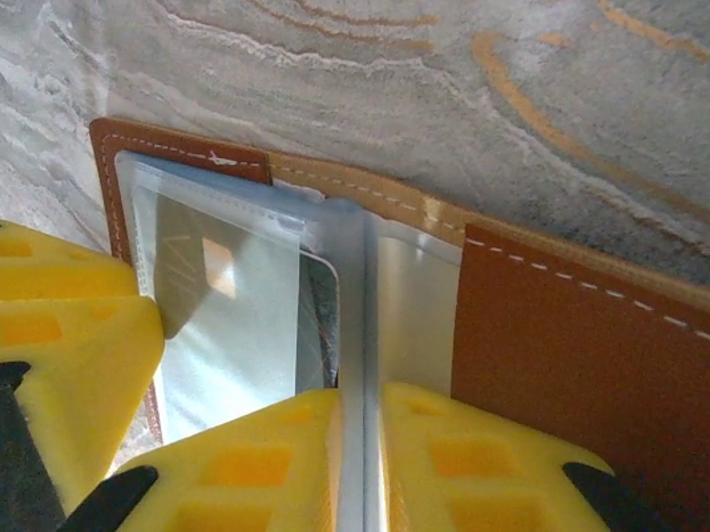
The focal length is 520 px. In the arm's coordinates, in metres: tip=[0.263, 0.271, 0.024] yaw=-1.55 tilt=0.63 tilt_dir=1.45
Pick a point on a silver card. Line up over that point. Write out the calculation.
Silver card: at (226, 319)
Where the gripper would land: (360, 410)
Error right in the image: about -0.027 m
Error up in the image: about 0.013 m
Image right, in the arm's axes = (cos(yaw), sin(yaw)) = (cos(-1.55), sin(-1.55)) = (0.021, -1.000)
Image up, in the arm's axes = (-sin(yaw), cos(yaw)) = (1.000, 0.021)
Move = error right * image right + error up * image up = -0.027 * (0.021, -1.000) + 0.013 * (1.000, 0.021) = (0.012, 0.027) m
Target = tip + move = (0.263, 0.271) + (0.012, 0.027) = (0.275, 0.298) m
Distance to move = sqrt(0.012^2 + 0.027^2) = 0.030 m
Lined up already (within 0.02 m)? 0.030 >= 0.02, so no
